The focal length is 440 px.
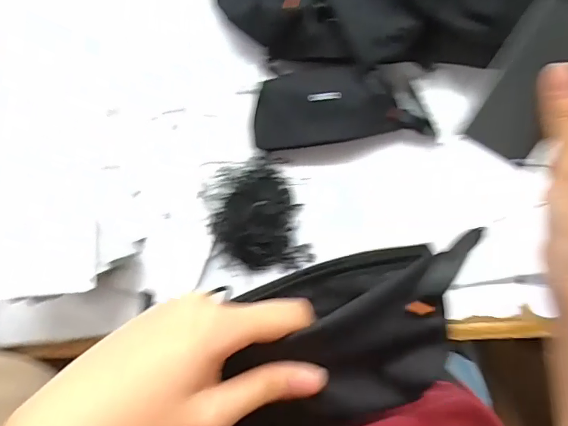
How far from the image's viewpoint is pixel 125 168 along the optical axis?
0.573m

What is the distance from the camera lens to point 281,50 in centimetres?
54.7

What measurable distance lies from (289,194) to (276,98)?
0.116 m

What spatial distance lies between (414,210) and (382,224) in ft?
0.138

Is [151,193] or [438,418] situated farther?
[151,193]

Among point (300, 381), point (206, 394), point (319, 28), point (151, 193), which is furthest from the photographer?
point (151, 193)

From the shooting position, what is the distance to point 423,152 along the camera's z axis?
536 millimetres

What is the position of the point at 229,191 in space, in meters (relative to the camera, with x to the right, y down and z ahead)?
(-0.066, -0.027, 0.551)

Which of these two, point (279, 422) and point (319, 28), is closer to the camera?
point (279, 422)

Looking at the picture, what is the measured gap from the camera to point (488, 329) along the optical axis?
504 millimetres

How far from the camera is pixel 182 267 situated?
1.780 ft

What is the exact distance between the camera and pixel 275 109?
0.536m

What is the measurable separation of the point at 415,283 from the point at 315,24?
15.13 inches

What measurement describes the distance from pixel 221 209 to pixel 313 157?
131 millimetres

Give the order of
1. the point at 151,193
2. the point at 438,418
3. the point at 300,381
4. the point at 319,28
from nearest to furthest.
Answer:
the point at 300,381
the point at 438,418
the point at 319,28
the point at 151,193

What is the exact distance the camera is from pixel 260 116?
1.809 ft

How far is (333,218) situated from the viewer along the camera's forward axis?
0.537 metres

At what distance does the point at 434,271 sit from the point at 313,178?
0.328 m

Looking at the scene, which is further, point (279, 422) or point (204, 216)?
point (204, 216)

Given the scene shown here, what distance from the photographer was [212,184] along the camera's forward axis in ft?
1.819

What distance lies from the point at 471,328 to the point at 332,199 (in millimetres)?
227

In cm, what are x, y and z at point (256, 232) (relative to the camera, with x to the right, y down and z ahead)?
(-3.3, 2.3, 52.8)

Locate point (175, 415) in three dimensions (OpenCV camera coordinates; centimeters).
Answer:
(-4.6, 8.6, 19.2)
